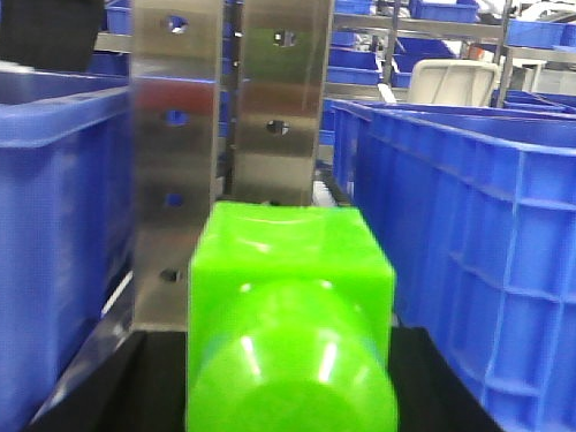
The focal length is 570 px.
Is the surface at 219,176 nearer the camera than the surface at 414,401, or is it the reverse? -> the surface at 414,401
Farther one, the green block at pixel 288,301 or the blue bin at pixel 513,254? -> the blue bin
How far away does the surface at 101,165 sit from the point where this was shot? -> 35.6 cm
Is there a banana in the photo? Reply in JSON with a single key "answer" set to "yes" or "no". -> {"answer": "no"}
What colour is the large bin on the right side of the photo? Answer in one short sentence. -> The large bin on the right is blue.
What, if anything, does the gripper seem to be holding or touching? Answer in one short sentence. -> No object can be seen held by the gripper, though a bright green part fills the bottom centre of the view.
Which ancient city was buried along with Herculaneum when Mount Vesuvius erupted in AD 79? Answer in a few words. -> Pompeii
